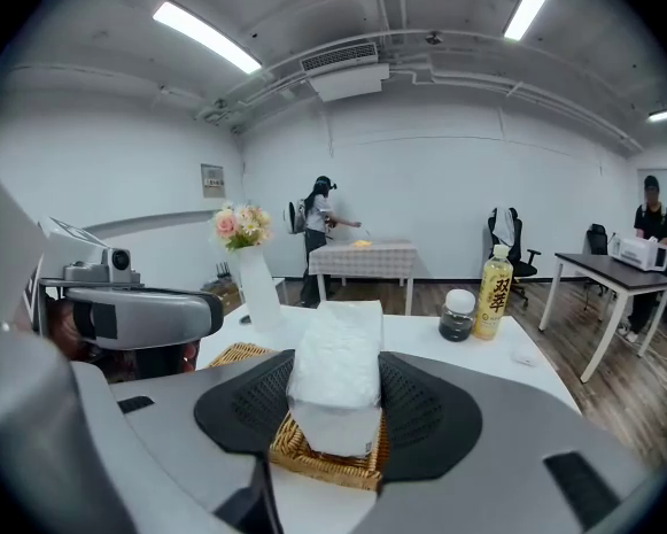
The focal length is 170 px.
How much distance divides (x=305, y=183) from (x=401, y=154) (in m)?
1.487

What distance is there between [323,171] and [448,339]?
2700mm

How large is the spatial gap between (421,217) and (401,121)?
55.99 inches

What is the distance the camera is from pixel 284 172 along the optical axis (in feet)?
8.595

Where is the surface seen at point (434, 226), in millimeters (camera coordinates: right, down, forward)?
(1422, -566, 2202)

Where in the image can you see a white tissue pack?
(339, 350)

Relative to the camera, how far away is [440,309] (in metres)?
1.781

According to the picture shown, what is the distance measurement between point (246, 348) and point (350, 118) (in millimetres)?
2989

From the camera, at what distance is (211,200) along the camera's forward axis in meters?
2.295

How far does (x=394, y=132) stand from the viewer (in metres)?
1.989

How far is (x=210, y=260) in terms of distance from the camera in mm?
2431

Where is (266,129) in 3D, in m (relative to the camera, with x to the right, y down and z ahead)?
(-1.175, -2.415, 2.456)

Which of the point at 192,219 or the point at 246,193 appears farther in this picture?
the point at 246,193

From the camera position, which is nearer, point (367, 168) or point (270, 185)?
point (367, 168)

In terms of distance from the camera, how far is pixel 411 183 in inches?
84.05

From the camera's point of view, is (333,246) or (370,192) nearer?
(333,246)

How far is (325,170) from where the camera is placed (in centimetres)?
243.4

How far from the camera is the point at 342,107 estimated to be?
2057 millimetres
